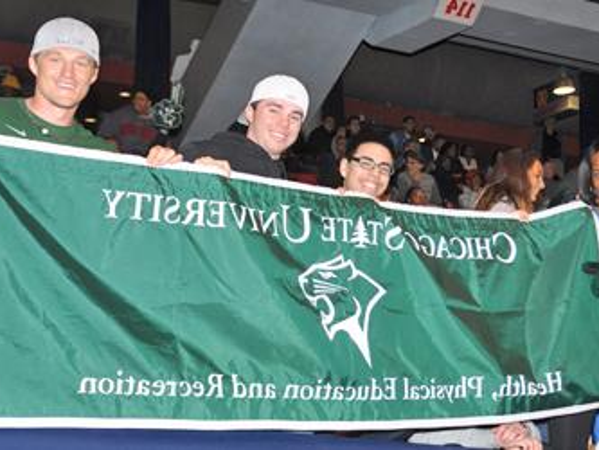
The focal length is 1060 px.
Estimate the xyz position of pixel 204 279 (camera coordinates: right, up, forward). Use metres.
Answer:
(-0.30, -0.17, 3.33)

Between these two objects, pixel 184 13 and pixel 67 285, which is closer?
pixel 67 285

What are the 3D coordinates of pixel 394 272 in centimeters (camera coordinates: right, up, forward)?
(34, -17, 375)

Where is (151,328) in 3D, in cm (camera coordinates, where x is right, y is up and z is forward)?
(-44, -31, 319)

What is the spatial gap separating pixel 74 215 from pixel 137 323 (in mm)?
370

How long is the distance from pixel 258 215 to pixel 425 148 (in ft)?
37.1

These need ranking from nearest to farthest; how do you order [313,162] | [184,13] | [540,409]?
1. [540,409]
2. [313,162]
3. [184,13]

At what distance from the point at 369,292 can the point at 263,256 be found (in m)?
0.42

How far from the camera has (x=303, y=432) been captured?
11.2 ft

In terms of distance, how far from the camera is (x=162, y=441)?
3020 millimetres

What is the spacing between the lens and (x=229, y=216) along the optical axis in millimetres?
3460

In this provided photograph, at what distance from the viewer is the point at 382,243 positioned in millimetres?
3765

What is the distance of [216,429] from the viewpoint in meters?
3.19

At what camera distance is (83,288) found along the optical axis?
10.2 ft

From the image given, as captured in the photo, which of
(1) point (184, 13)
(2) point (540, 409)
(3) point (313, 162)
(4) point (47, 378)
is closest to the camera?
(4) point (47, 378)

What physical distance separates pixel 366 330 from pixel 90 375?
98 cm

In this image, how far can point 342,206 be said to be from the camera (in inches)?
148

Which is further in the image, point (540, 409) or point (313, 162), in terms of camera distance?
point (313, 162)

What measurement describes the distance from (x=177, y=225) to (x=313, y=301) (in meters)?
0.53

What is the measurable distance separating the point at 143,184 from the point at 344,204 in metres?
0.78

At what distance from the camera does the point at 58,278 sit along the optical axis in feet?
10.2

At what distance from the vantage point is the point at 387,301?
3681 millimetres

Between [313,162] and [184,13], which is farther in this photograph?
[184,13]
